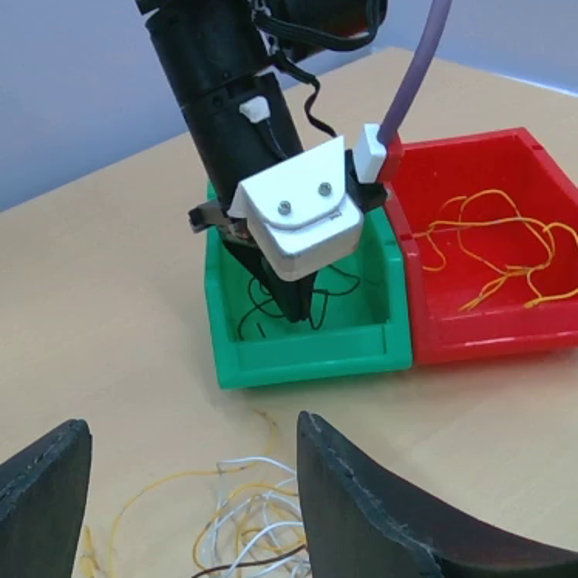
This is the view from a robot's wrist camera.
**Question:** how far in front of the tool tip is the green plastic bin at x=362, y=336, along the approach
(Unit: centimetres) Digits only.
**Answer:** 16.5

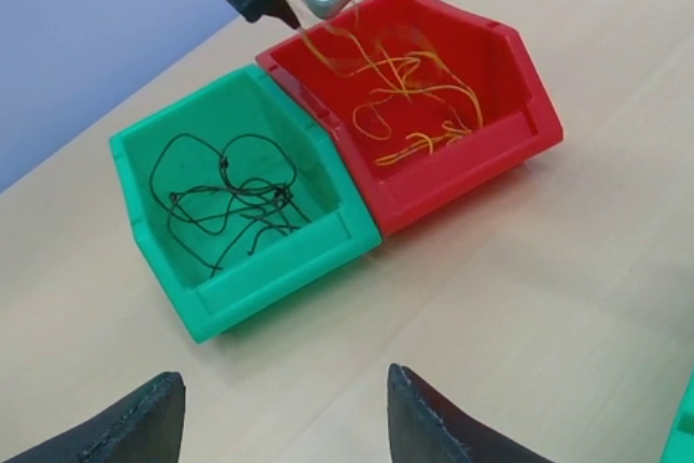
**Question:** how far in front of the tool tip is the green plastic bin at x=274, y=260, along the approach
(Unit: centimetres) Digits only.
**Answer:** 14.5

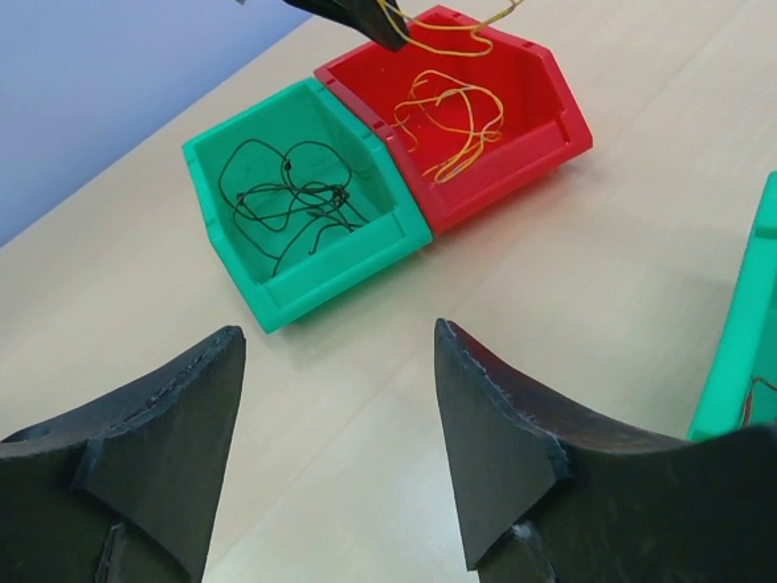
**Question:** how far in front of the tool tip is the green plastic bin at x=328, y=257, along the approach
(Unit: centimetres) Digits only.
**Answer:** 13.1

